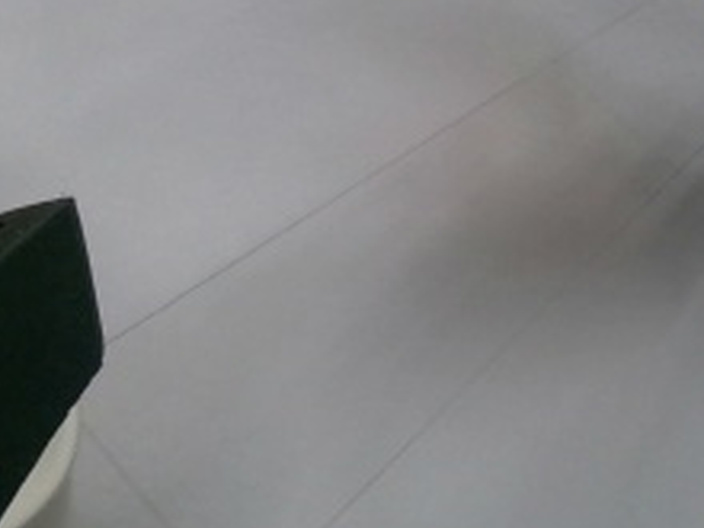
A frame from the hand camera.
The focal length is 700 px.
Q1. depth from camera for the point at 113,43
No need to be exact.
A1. 0.30 m

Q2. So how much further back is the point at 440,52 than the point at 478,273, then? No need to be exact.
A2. 0.07 m

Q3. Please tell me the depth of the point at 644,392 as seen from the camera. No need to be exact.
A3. 0.28 m

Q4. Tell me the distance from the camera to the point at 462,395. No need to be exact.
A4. 0.26 m

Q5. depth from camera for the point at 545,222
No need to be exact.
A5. 0.32 m

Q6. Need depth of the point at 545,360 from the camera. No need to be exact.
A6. 0.28 m

